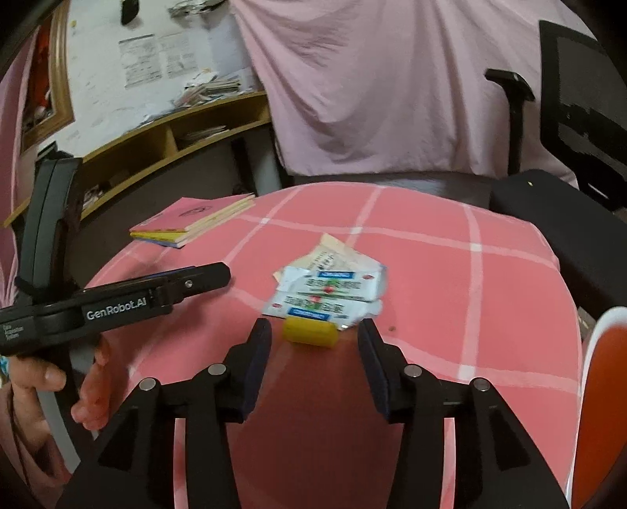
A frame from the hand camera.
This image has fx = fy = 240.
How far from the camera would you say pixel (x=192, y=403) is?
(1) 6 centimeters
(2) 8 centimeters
(1) 6 centimeters

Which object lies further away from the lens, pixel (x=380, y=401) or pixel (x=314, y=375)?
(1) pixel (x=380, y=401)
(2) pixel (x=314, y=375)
(2) pixel (x=314, y=375)

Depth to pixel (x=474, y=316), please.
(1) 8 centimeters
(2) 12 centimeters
(2) 12 centimeters

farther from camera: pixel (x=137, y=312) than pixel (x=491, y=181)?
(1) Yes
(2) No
(2) No

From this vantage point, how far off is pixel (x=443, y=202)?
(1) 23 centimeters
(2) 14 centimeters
(1) 23 centimeters

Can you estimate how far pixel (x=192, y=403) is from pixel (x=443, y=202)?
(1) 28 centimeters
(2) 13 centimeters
(1) 28 centimeters

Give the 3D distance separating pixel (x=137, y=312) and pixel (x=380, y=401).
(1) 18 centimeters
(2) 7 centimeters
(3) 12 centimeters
(3) 12 centimeters

